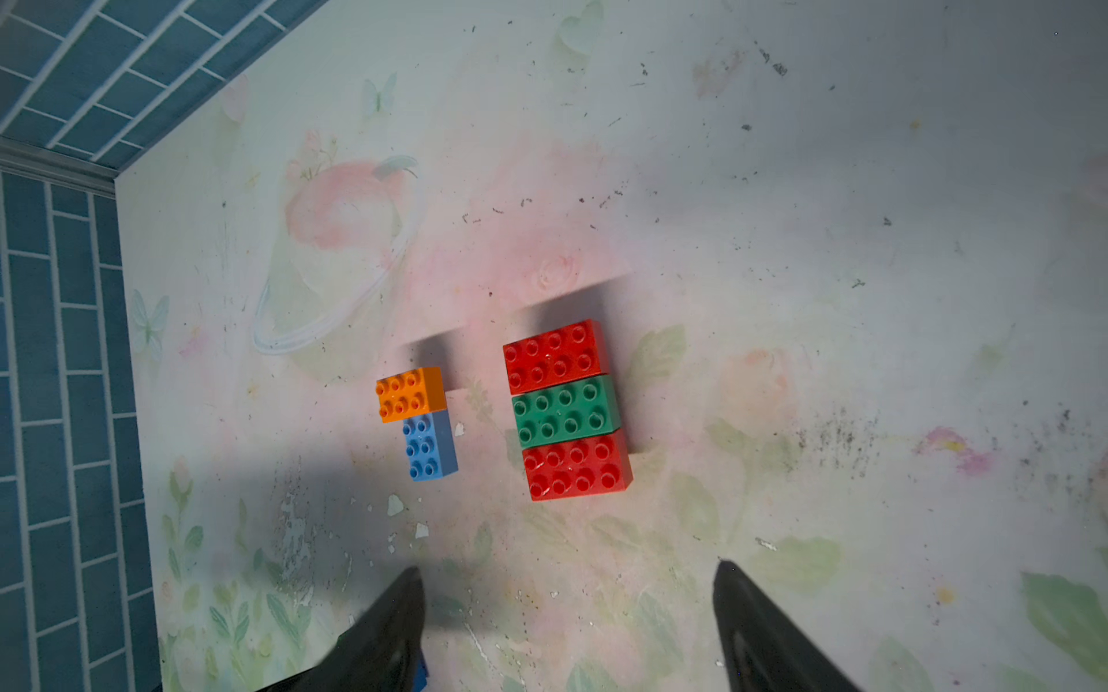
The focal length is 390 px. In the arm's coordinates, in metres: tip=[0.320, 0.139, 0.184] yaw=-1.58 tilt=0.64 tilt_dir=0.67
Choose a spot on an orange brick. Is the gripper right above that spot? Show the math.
Orange brick: pixel (411, 394)
Going straight down, the gripper lands at: (675, 448)
Offset right in the image ≈ -0.186 m
Offset up in the image ≈ 0.028 m
Image right, in the arm's axes = (cos(yaw), sin(yaw)) = (cos(-1.58), sin(-1.58)) = (-0.009, -1.000)
Image up, in the arm's axes = (-sin(yaw), cos(yaw)) = (1.000, -0.009)
Move = offset right · image right + offset up · image up = -0.186 · (-0.009, -1.000) + 0.028 · (1.000, -0.009) = (0.030, 0.186) m
Goal = tip + move = (0.320, 0.139) + (0.030, 0.186) = (0.350, 0.325) m
Distance to move = √(0.030² + 0.186²) = 0.188 m
Lined up (within 0.02 m)? 0.188 ≥ 0.02, so no
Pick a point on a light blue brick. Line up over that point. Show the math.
Light blue brick: pixel (429, 446)
Going straight down, the gripper lands at: (675, 448)
Offset right in the image ≈ -0.182 m
Offset up in the image ≈ -0.011 m
Image right, in the arm's axes = (cos(yaw), sin(yaw)) = (cos(-1.58), sin(-1.58)) = (-0.009, -1.000)
Image up, in the arm's axes = (-sin(yaw), cos(yaw)) = (1.000, -0.009)
Move = offset right · image right + offset up · image up = -0.182 · (-0.009, -1.000) + (-0.011) · (1.000, -0.009) = (-0.009, 0.182) m
Goal = tip + move = (0.320, 0.139) + (-0.009, 0.182) = (0.311, 0.321) m
Distance to move = √((-0.009)² + 0.182²) = 0.182 m
Lined up already (within 0.02 m)? 0.182 ≥ 0.02, so no
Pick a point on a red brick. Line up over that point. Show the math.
Red brick: pixel (554, 357)
Going straight down, the gripper lands at: (675, 448)
Offset right in the image ≈ -0.067 m
Offset up in the image ≈ 0.053 m
Image right, in the arm's axes = (cos(yaw), sin(yaw)) = (cos(-1.58), sin(-1.58)) = (-0.009, -1.000)
Image up, in the arm's axes = (-sin(yaw), cos(yaw)) = (1.000, -0.009)
Move = offset right · image right + offset up · image up = -0.067 · (-0.009, -1.000) + 0.053 · (1.000, -0.009) = (0.054, 0.067) m
Goal = tip + move = (0.320, 0.139) + (0.054, 0.067) = (0.374, 0.206) m
Distance to move = √(0.054² + 0.067²) = 0.086 m
Lined up already (within 0.02 m)? 0.086 ≥ 0.02, so no
